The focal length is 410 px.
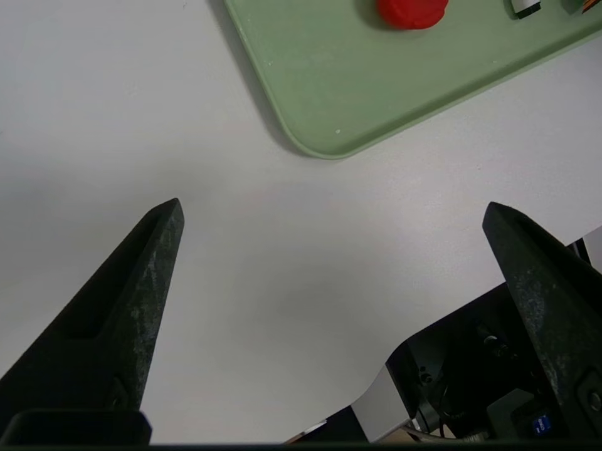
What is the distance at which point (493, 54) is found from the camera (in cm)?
27.7

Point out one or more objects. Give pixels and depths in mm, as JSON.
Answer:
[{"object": "tray", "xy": [354, 82], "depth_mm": 259}]

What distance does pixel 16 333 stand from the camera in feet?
0.78

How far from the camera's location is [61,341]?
7.4cm

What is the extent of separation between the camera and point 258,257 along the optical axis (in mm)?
263

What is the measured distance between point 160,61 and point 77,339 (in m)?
0.20

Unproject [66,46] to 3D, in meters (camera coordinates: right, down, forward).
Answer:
(-0.131, -0.100, 0.224)

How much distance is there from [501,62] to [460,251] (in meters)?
0.14

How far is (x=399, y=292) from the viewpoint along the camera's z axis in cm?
28.8

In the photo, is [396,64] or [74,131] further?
[396,64]

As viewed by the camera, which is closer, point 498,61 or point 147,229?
point 147,229

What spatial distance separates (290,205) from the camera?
263 millimetres

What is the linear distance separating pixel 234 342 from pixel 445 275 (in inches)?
6.20

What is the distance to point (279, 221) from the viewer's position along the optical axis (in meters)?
0.26

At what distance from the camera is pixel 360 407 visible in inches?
15.93

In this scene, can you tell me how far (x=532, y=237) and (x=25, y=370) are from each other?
0.11m

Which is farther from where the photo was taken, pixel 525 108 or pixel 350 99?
pixel 525 108

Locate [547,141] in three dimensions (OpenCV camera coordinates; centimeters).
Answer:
(18.3, -6.3, 29.8)
